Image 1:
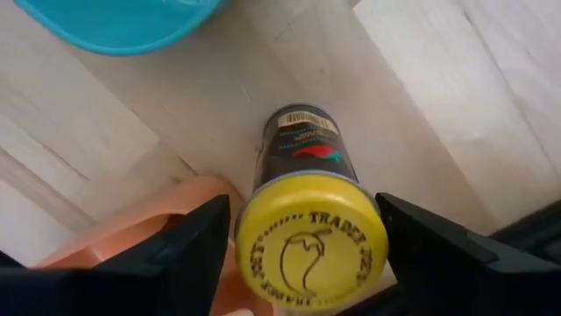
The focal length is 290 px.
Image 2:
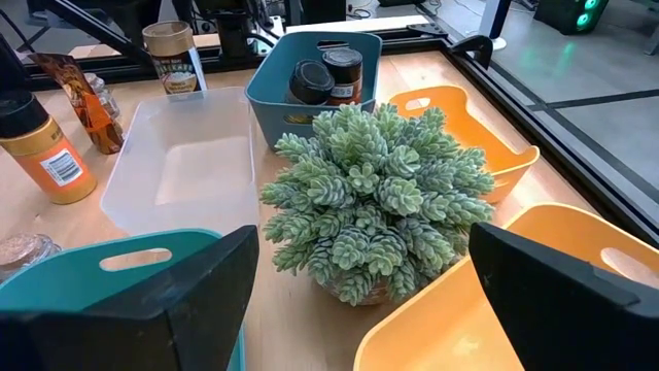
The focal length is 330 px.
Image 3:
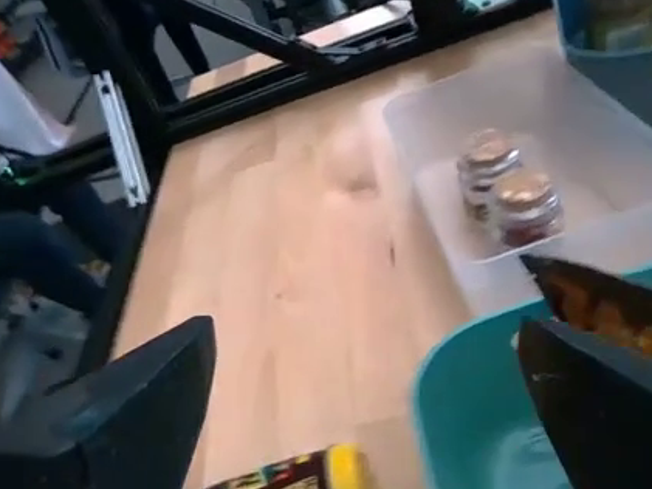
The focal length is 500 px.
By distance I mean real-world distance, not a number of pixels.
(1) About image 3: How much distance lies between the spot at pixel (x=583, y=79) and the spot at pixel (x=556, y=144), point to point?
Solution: around 2.7 inches
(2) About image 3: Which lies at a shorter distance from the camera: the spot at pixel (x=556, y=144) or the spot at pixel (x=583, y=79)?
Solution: the spot at pixel (x=583, y=79)
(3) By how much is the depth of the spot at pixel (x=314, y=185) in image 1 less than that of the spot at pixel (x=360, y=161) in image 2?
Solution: 4.4 inches
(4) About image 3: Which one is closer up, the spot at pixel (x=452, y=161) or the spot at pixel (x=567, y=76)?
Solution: the spot at pixel (x=567, y=76)
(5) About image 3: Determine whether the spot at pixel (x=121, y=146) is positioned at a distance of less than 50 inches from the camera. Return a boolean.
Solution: true
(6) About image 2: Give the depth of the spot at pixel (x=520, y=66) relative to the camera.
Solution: around 93.4 inches
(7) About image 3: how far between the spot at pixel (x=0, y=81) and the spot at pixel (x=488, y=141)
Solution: around 133.7 inches
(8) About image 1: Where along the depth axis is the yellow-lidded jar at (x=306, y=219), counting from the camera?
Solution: around 3.2 inches
